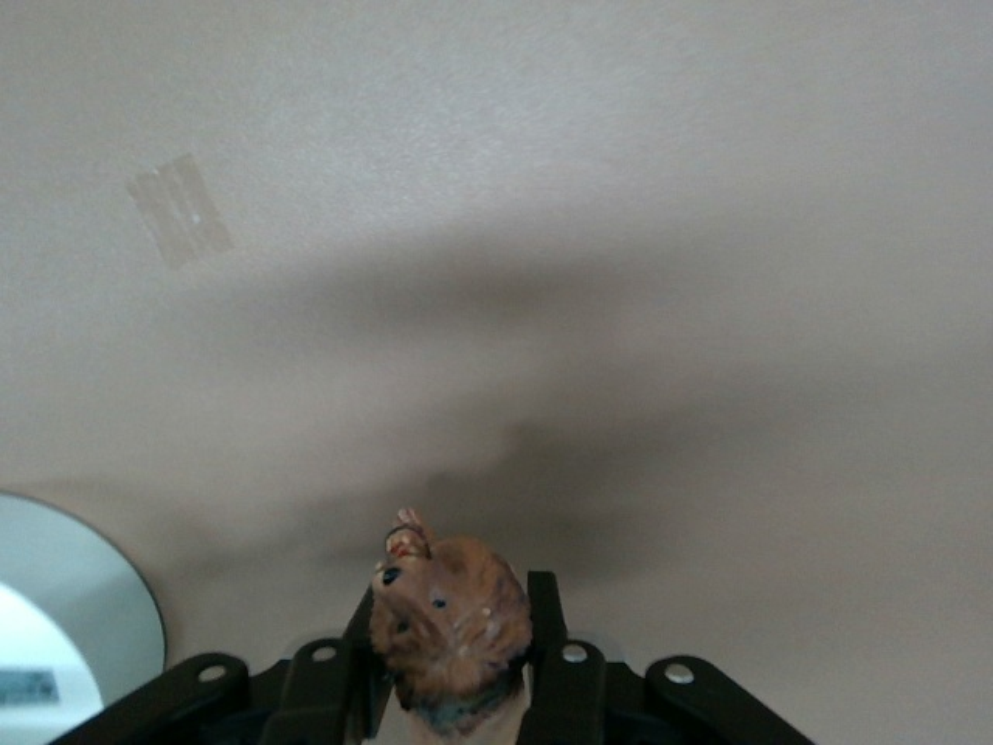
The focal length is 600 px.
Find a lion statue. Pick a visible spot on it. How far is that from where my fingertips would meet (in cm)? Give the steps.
Where the fingertips would meet: at (463, 606), depth ≈ 16.4 cm
Lion statue: at (449, 620), depth ≈ 12.2 cm
Ahead = object depth − fingertip depth = 12.2 − 16.4 = -4.2 cm
Right of the fingertips ≈ 0.0 cm
Down from the fingertips ≈ -1.3 cm
Straight-line distance = √(ahead² + right² + down²) = √((-4.2)² + 0.0² + (-1.3)²) = 4.4 cm
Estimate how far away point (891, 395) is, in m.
0.207
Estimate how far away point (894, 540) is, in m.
0.222
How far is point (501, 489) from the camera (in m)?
0.212
